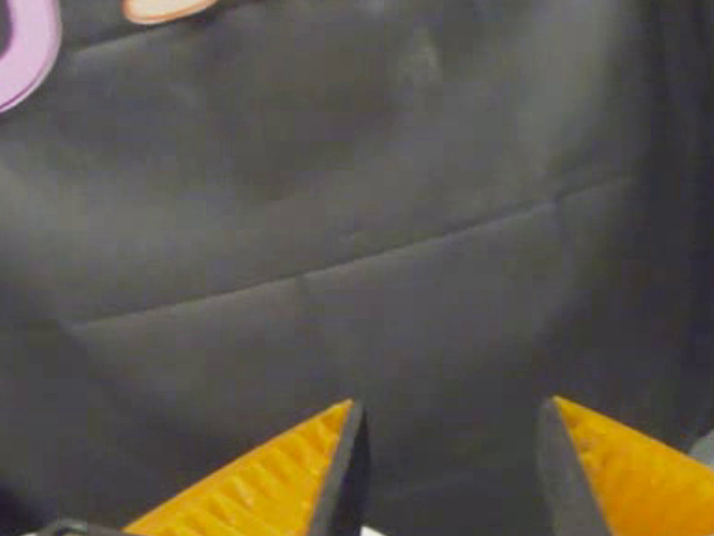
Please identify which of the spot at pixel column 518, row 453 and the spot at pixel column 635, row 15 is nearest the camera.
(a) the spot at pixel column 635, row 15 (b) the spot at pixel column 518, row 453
a
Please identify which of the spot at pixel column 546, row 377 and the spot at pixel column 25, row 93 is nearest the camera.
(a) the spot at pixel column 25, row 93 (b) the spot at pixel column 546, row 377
a
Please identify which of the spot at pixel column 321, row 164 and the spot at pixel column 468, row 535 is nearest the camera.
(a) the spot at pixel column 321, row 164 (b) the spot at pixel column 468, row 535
a
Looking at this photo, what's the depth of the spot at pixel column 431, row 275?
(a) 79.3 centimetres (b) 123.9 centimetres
a
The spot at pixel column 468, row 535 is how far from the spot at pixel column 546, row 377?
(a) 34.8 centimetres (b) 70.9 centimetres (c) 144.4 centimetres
a
